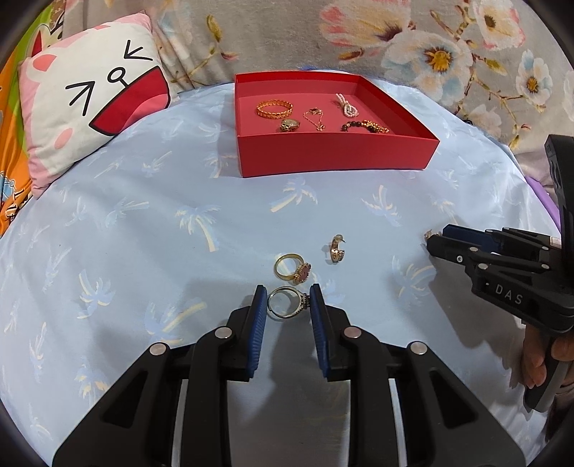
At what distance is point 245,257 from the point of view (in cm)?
15.3

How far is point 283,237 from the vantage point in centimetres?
16.6

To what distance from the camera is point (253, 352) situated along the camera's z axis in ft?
0.24

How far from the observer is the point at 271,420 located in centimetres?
8.4

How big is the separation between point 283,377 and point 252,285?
0.06 metres

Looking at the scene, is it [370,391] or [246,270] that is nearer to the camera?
[370,391]

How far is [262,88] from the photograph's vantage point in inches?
13.28

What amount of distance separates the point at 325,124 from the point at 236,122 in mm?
152

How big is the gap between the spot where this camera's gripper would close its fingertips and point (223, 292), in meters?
0.04

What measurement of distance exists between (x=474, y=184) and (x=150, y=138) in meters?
0.51

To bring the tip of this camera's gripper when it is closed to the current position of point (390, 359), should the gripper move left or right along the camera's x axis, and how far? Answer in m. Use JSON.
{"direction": "right", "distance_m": 0.037}

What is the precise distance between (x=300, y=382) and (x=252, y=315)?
5.3cm

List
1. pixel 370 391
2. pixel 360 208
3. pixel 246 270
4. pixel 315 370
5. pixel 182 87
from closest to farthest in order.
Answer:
1. pixel 370 391
2. pixel 315 370
3. pixel 246 270
4. pixel 360 208
5. pixel 182 87

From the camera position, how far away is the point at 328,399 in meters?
0.09

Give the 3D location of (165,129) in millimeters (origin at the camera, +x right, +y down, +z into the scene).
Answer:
(-195, -166, 286)

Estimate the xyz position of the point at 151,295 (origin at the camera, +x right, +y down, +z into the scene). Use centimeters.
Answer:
(-9.3, 4.2, 12.6)

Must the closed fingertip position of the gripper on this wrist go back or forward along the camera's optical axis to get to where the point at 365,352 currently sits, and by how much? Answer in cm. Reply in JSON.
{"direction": "back", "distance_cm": 6.7}

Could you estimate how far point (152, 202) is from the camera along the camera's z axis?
18.4cm

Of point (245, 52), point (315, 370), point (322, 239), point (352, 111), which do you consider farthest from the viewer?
point (245, 52)

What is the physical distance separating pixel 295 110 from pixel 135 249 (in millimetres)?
298

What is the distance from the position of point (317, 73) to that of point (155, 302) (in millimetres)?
423

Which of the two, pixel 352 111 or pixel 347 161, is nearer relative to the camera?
pixel 347 161

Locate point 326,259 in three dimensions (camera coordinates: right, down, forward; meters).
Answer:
(0.028, 0.019, 0.155)

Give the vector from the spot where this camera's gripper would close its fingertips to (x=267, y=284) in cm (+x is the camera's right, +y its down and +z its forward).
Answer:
(-1.3, -0.2, 0.9)

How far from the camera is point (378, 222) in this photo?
18.3 cm

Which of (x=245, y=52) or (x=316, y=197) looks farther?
(x=245, y=52)

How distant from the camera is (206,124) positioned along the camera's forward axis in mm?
286
